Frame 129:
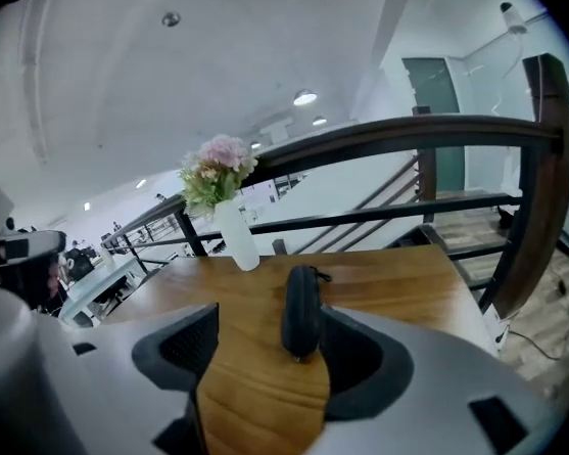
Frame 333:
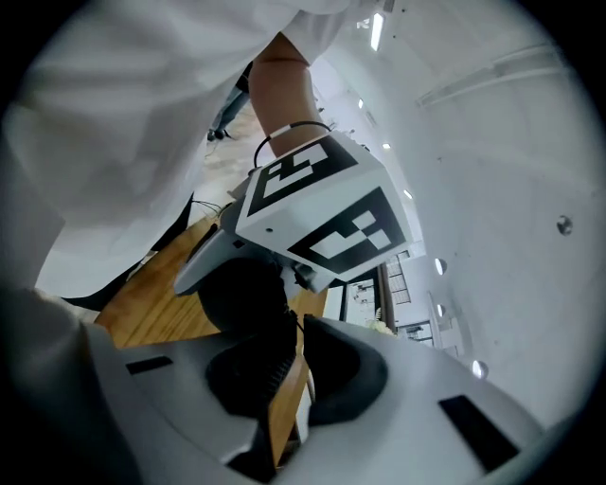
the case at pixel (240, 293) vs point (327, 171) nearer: point (327, 171)
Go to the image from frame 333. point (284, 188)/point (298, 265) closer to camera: point (284, 188)
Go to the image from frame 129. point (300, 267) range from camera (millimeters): 274
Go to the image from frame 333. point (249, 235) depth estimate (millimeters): 77
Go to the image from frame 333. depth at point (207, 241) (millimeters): 110
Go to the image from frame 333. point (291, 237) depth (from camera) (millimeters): 81
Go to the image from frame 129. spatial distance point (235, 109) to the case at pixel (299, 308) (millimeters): 5161
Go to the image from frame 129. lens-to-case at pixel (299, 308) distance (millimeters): 194
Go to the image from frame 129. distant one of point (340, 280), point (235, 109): point (235, 109)
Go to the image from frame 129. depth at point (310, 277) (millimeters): 248
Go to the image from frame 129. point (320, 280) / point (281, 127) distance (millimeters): 6204
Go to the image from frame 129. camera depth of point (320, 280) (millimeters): 307
